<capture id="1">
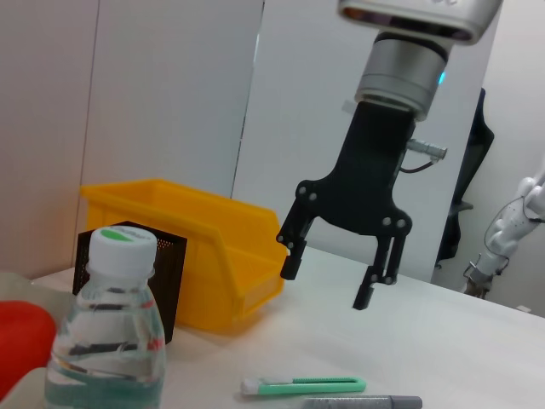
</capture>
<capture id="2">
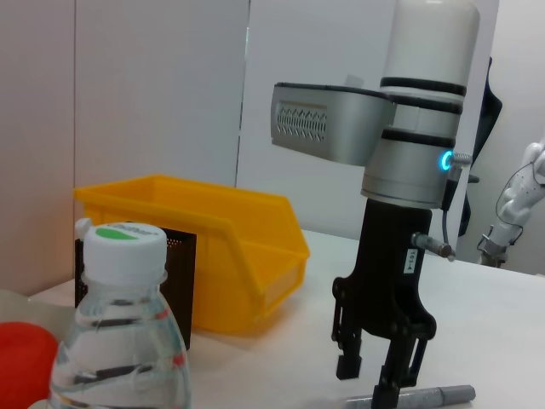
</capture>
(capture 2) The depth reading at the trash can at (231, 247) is 47 centimeters.
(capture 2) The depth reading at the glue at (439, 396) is 42 centimeters.
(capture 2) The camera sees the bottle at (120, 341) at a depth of 21 centimeters.
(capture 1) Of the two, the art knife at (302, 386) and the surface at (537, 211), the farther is the surface at (537, 211).
